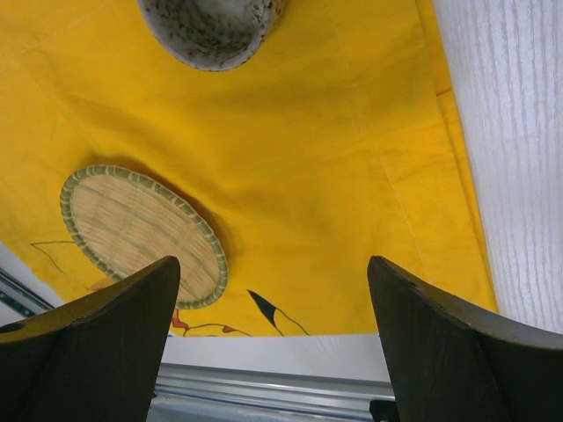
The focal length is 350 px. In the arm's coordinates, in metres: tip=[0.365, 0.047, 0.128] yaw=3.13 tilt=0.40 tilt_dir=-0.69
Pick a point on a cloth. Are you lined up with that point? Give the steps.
Cloth: pixel (318, 154)
Going straight down, the gripper lands at: (325, 154)
Offset right in the image ≈ -0.005 m
Offset up in the image ≈ -0.001 m
Image right, in the arm's axes = (cos(yaw), sin(yaw)) = (cos(3.13), sin(3.13)) = (-1.000, 0.012)
Image up, in the arm's axes = (-sin(yaw), cos(yaw)) = (-0.012, -1.000)
Move = offset right · image right + offset up · image up = -0.005 · (-1.000, 0.012) + (-0.001) · (-0.012, -1.000) = (0.005, 0.001) m
New position = tip + move = (0.365, 0.047) + (0.005, 0.001) = (0.370, 0.048) m
Distance to move = √(0.005² + 0.001²) = 0.005 m
Lined up (within 0.02 m)? 0.005 < 0.02, so yes
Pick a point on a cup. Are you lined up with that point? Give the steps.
Cup: pixel (214, 35)
Going straight down, the gripper lands at: (325, 154)
Offset right in the image ≈ -0.071 m
Offset up in the image ≈ 0.070 m
Image right, in the arm's axes = (cos(yaw), sin(yaw)) = (cos(3.13), sin(3.13)) = (-1.000, 0.012)
Image up, in the arm's axes = (-sin(yaw), cos(yaw)) = (-0.012, -1.000)
Move = offset right · image right + offset up · image up = -0.071 · (-1.000, 0.012) + 0.070 · (-0.012, -1.000) = (0.070, -0.071) m
New position = tip + move = (0.365, 0.047) + (0.070, -0.071) = (0.435, -0.024) m
Distance to move = √(0.070² + (-0.071)²) = 0.100 m
Lined up (within 0.02 m)? 0.100 ≥ 0.02, so no
